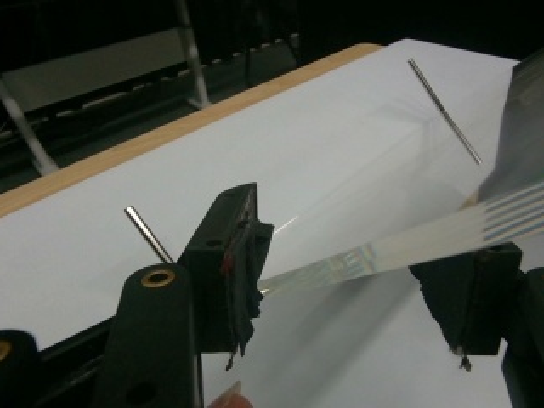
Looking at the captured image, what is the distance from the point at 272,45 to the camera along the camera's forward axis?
8.566ft

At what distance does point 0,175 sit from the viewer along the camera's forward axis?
1622 mm

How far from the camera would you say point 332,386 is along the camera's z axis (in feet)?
0.599

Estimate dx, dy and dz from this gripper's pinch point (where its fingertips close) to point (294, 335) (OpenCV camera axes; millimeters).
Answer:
(-6, 67, 95)

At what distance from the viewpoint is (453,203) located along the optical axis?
0.278 m

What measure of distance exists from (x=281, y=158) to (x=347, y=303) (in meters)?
0.172

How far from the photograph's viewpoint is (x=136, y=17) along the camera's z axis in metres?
1.809

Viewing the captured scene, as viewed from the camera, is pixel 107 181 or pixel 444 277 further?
pixel 107 181

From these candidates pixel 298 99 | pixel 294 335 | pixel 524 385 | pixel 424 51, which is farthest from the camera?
pixel 424 51

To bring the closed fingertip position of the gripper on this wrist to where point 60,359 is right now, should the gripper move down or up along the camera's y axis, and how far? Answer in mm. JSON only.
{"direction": "down", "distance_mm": 19}

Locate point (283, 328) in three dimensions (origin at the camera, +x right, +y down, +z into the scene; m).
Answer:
(0.007, 0.071, 0.211)

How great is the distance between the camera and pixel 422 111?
15.81 inches

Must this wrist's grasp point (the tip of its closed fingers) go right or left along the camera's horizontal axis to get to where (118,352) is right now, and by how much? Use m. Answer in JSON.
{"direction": "left", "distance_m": 0.042}

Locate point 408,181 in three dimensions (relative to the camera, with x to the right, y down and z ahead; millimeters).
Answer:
(117, -20, 306)

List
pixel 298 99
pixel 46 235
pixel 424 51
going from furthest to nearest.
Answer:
1. pixel 424 51
2. pixel 298 99
3. pixel 46 235

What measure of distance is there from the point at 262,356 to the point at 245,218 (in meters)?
0.129

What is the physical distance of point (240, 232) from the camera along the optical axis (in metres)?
0.089

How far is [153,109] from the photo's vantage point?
1977 millimetres

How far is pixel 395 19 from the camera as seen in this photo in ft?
3.687

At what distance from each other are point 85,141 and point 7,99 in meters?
0.390

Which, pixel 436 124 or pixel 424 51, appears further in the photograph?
pixel 424 51

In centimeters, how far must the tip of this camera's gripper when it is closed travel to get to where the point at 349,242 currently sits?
15.1

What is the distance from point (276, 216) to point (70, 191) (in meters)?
0.192

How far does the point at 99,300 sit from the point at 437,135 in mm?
326

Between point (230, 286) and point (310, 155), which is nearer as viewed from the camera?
point (230, 286)

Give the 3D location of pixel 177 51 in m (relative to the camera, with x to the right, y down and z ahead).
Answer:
(-0.432, -0.704, 1.743)

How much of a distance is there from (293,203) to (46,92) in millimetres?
1575
